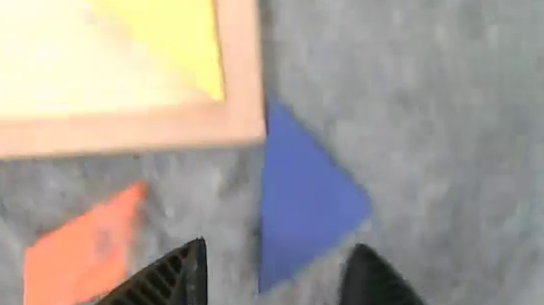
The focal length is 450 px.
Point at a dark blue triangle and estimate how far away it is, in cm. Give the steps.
Location: (301, 199)
Edge pixels: (262, 189), (365, 194)
Apparent size = √((365 - 262)² + (194 - 189)²) = 103 px
Real size ≈ 3.3 cm
Distance from the camera = focal length × real size / apparent size = 450 × 3.3 / 103 = 14.4 cm
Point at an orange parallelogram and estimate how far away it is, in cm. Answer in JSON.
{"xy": [84, 253], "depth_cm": 14.5}
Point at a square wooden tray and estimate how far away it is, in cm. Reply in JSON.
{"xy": [108, 129], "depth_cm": 13.3}
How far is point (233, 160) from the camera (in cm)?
14.0
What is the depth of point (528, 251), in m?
0.153
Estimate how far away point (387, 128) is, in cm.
13.5
